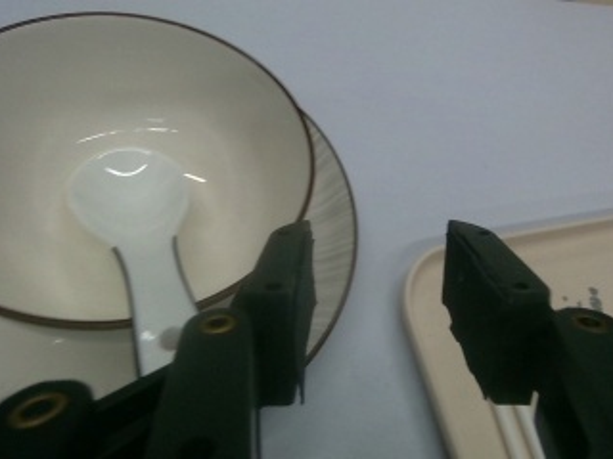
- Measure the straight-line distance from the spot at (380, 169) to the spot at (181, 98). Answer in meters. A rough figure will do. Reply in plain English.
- Roughly 0.12 metres.
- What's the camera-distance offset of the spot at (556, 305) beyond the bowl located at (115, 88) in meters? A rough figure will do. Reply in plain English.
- 0.06 metres farther.
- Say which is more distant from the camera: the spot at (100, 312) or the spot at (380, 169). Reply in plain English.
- The spot at (380, 169) is deeper.
